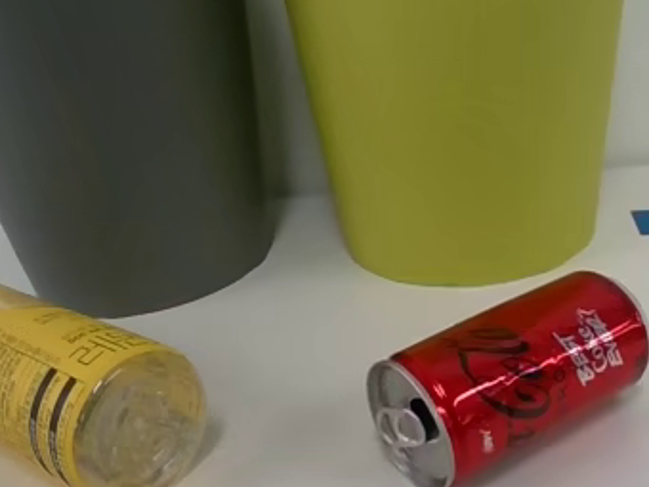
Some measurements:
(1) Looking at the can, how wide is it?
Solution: 5.0 centimetres
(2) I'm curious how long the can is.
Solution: 11.2 centimetres
